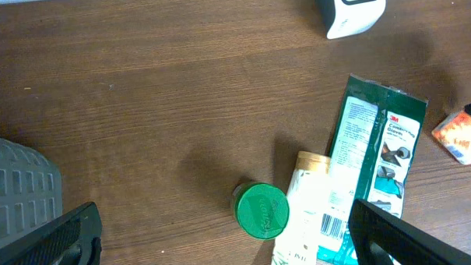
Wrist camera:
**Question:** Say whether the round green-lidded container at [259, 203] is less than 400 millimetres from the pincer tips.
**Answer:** Yes

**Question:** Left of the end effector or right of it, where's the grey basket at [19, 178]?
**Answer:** Left

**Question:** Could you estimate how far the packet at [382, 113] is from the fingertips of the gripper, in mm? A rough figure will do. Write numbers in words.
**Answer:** Four hundred twenty-three millimetres

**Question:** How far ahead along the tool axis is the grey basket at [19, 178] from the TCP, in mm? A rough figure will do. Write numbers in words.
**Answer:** One hundred thirty-seven millimetres

